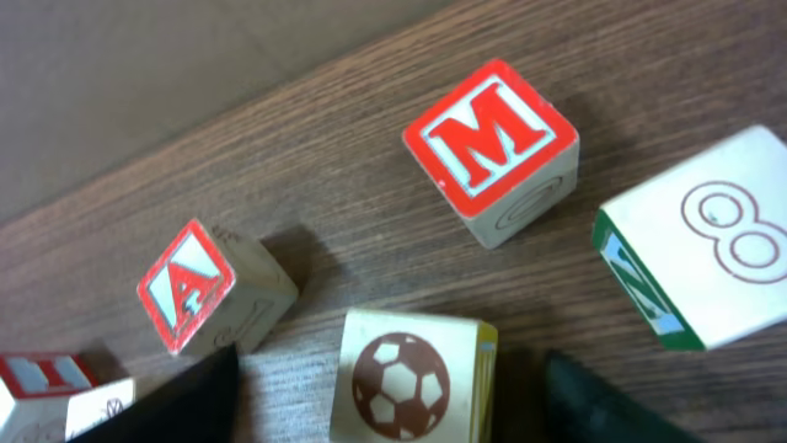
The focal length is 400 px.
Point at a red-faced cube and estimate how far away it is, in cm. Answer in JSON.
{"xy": [217, 291], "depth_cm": 10.8}
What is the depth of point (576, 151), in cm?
8.7
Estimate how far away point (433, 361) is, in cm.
8.2
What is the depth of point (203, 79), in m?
0.164
